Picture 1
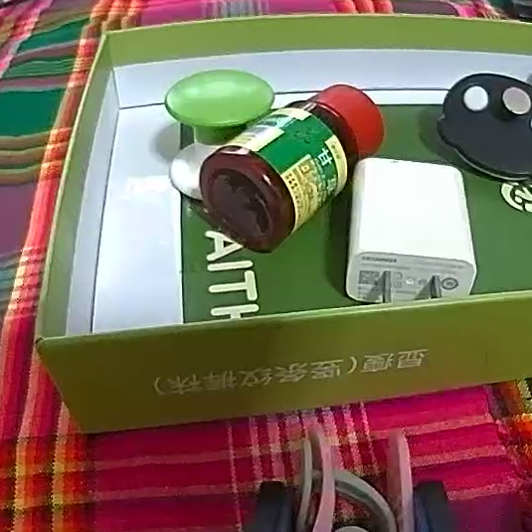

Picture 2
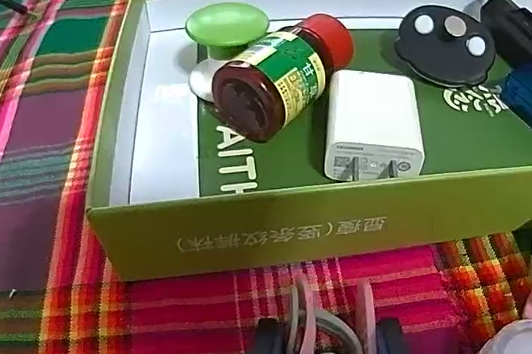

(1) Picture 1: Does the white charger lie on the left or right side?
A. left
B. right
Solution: B
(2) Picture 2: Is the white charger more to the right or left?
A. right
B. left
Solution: A
